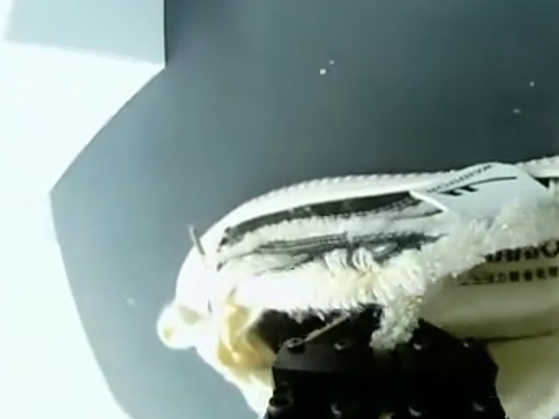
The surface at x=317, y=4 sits 169 mm from the camera.
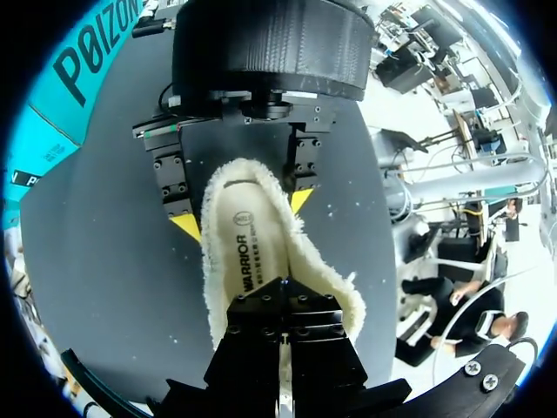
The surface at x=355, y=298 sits 101 mm from the camera.
